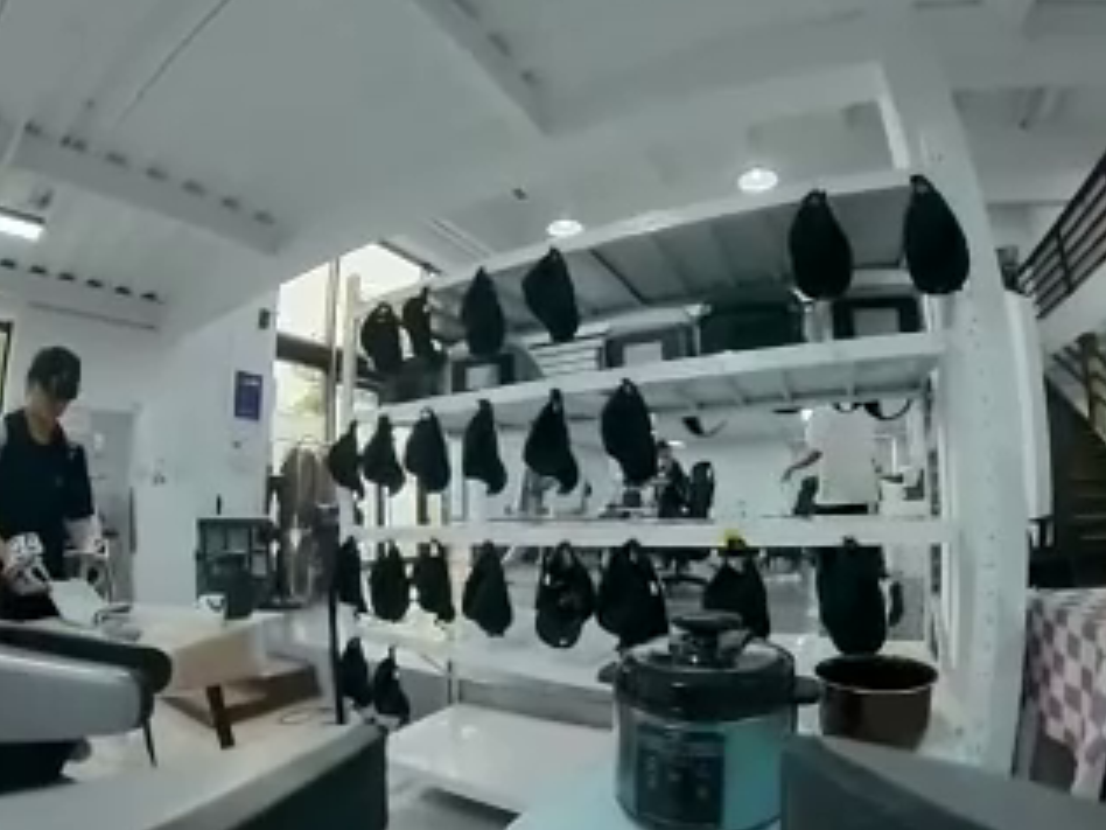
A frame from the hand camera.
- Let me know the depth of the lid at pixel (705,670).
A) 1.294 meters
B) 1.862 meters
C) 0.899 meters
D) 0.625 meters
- D) 0.625 meters
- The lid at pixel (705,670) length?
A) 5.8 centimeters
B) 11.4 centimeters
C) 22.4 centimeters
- C) 22.4 centimeters
